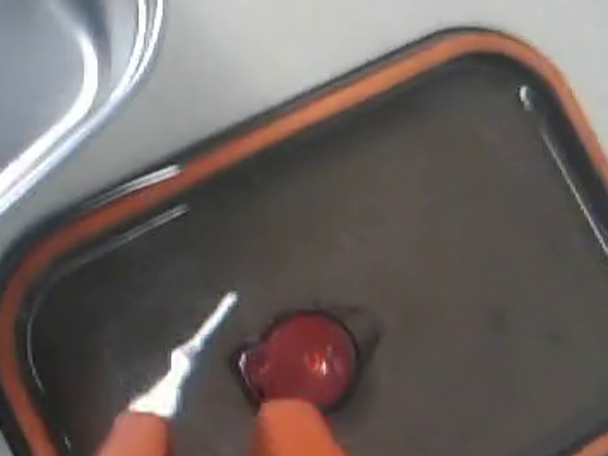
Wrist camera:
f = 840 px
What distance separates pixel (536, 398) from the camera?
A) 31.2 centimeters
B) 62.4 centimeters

A)

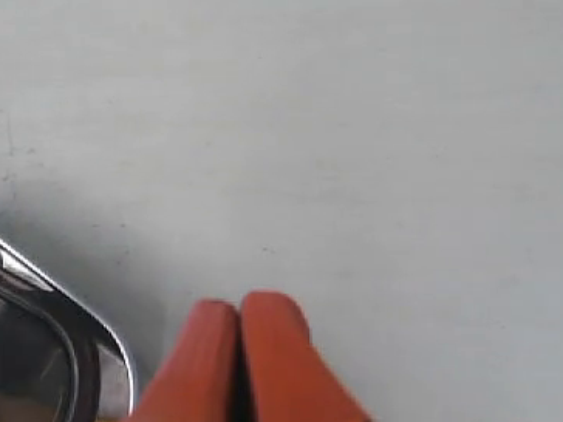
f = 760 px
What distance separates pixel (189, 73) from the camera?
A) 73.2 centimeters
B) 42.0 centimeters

B)

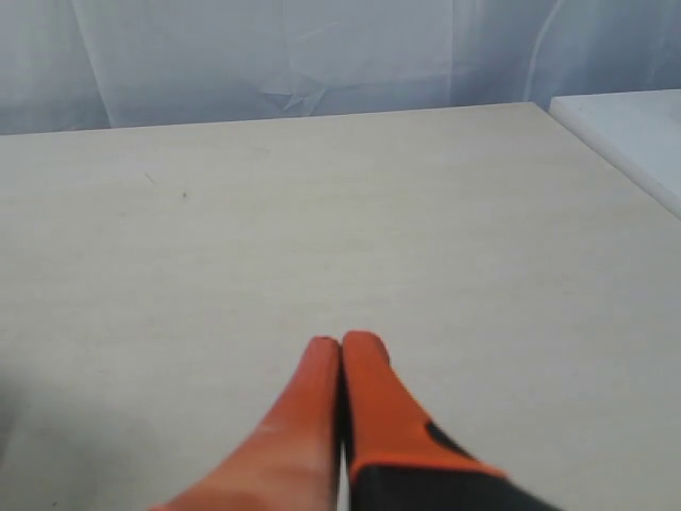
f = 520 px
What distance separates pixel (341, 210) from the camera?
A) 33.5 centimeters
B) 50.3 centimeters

B)

